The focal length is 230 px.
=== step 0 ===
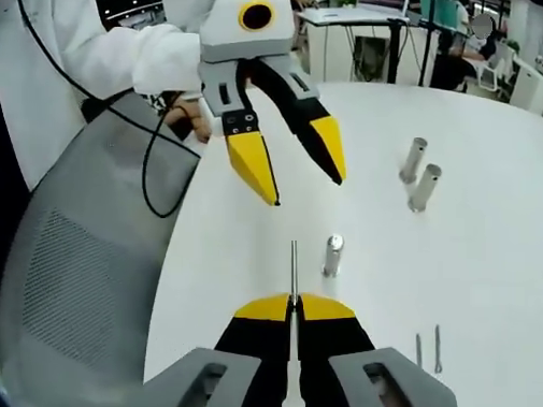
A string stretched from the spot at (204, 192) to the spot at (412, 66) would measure 2079 millimeters.
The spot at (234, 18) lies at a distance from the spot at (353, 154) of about 256 millimeters.
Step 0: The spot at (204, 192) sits 317 millimeters from the camera.
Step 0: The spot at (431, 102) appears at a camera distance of 399 millimeters.
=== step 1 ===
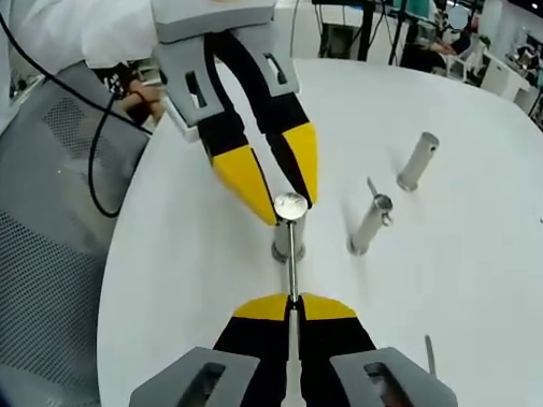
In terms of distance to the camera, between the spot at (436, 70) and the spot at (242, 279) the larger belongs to the spot at (436, 70).
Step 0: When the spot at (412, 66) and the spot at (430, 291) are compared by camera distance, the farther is the spot at (412, 66).
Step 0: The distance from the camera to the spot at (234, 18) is 124 millimeters.
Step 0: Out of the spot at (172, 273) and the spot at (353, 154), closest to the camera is the spot at (172, 273).
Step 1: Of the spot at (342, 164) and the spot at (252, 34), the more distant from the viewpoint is the spot at (342, 164).
